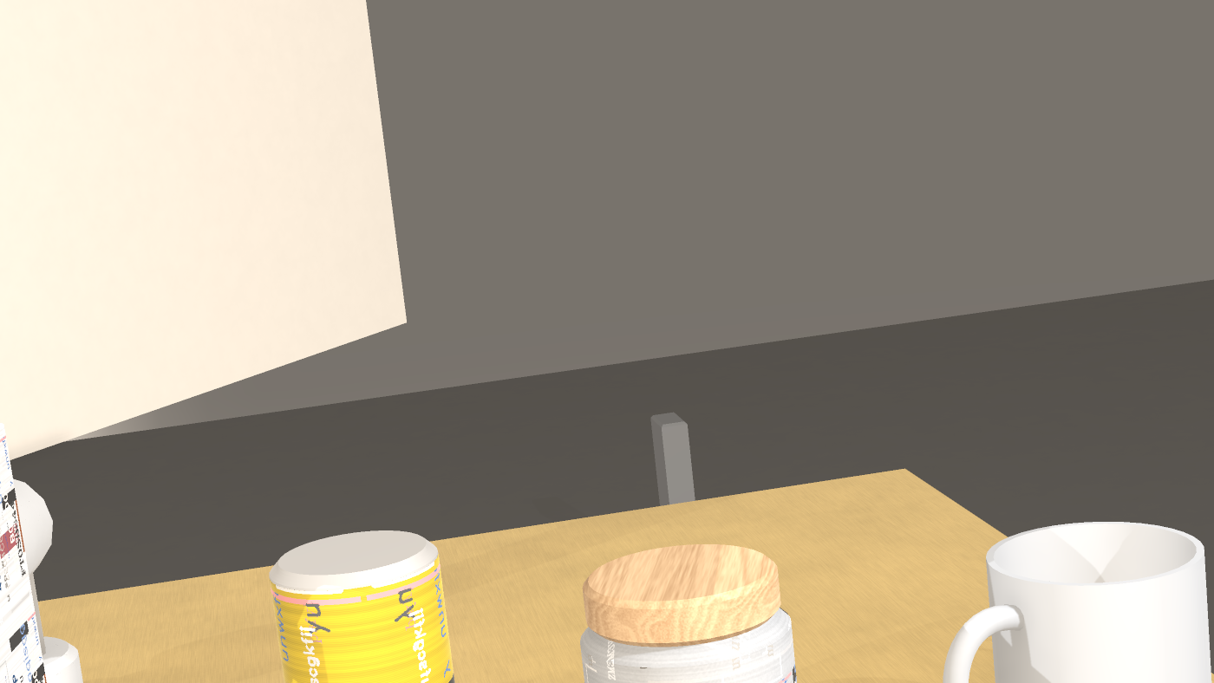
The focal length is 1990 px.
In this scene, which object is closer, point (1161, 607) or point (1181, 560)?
point (1161, 607)

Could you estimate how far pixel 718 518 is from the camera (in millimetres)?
1219

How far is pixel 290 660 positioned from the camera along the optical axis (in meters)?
0.764

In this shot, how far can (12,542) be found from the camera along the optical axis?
815 mm

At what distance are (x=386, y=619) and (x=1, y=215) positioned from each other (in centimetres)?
429.5

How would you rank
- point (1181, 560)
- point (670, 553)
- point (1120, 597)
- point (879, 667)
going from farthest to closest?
point (879, 667)
point (1181, 560)
point (1120, 597)
point (670, 553)

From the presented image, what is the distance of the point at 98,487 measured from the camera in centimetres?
442.6

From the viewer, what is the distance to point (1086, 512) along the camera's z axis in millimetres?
3420

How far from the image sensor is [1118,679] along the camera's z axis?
76.0 cm

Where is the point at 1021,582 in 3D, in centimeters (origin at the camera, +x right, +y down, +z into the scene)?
(16.1, 9.3, 77.0)

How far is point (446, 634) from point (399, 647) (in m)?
0.029

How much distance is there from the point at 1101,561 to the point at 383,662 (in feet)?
0.998

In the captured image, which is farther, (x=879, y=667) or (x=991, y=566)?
(x=879, y=667)

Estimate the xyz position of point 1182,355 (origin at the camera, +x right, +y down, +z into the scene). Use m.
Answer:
(1.319, 0.033, 4.564)

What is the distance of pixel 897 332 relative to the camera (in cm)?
521.2

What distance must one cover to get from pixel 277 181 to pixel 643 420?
5.584 feet

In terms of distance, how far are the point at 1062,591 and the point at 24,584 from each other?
420 millimetres

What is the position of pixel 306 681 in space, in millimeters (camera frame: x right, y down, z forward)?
(-115, 130, 759)

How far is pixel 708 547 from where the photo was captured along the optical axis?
26.37 inches

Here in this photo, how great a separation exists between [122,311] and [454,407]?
0.958 metres

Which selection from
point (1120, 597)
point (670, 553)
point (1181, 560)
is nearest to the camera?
point (670, 553)

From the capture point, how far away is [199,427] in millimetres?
4962
